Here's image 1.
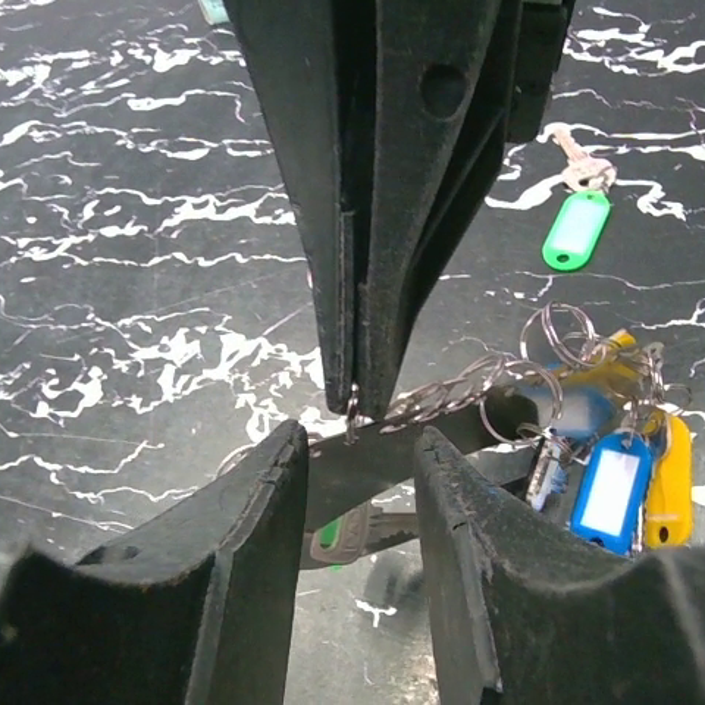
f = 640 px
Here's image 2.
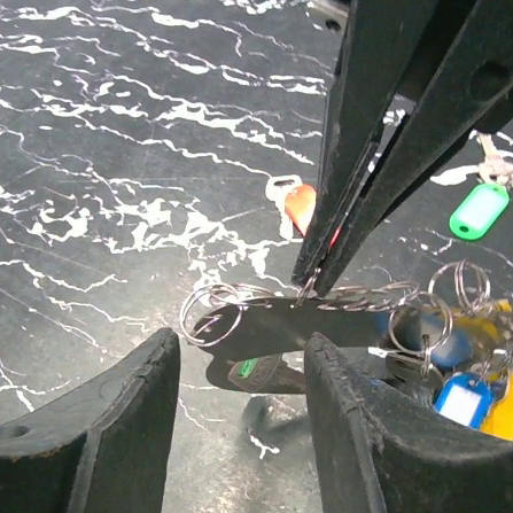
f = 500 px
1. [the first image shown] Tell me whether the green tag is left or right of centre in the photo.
Right
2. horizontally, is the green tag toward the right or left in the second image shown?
Right
